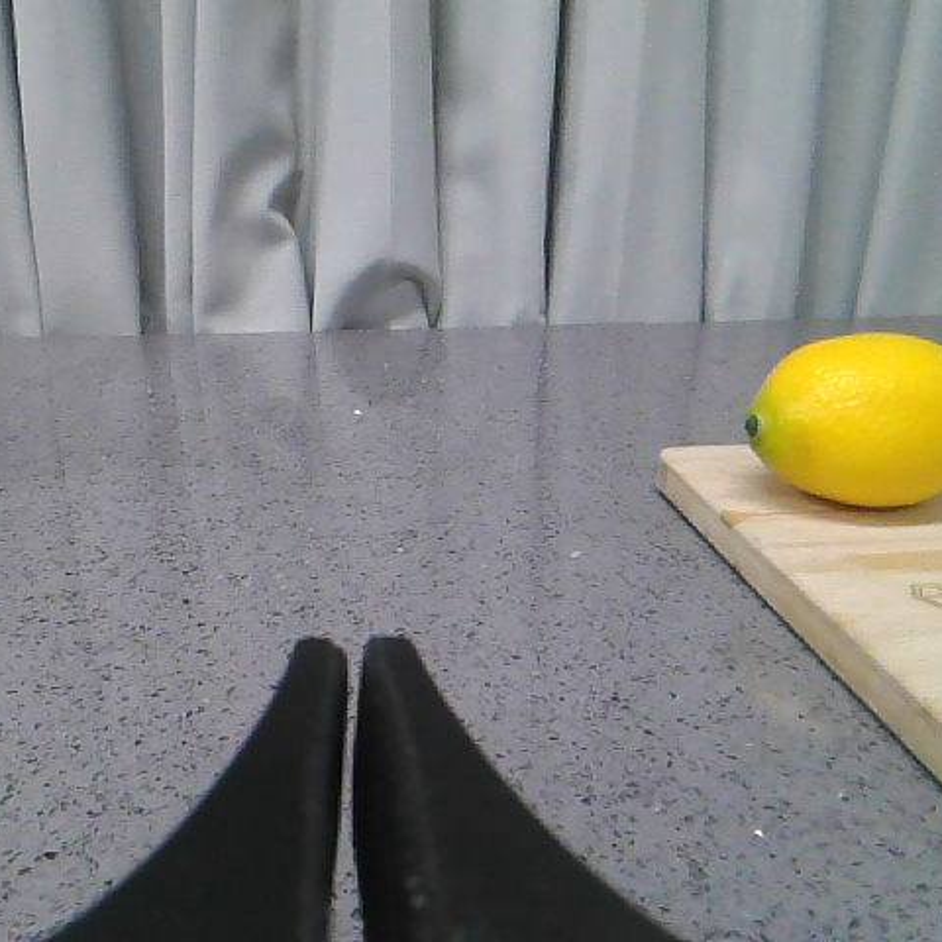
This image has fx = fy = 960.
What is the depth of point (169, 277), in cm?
72.5
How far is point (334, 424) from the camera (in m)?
0.528
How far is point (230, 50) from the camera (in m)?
0.669
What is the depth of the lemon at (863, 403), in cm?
35.0
